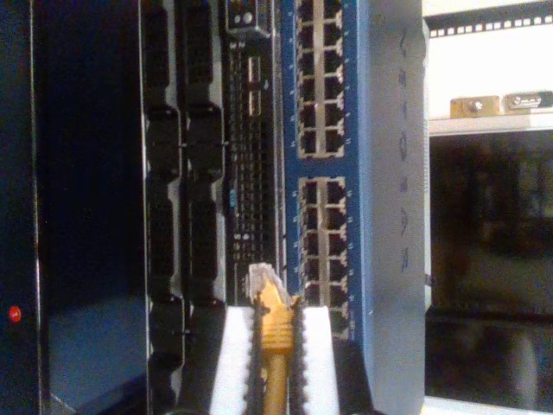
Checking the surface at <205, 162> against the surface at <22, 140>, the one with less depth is the surface at <205, 162>.
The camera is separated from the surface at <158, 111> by 31.2 centimeters.
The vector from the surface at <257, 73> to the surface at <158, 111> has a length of 6.6 centimeters.
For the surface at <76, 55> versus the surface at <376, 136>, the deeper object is the surface at <76, 55>.
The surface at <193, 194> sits 29.9 centimeters from the camera.
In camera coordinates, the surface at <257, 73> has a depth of 28.9 centimeters.
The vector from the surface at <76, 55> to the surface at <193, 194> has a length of 16.3 centimeters.
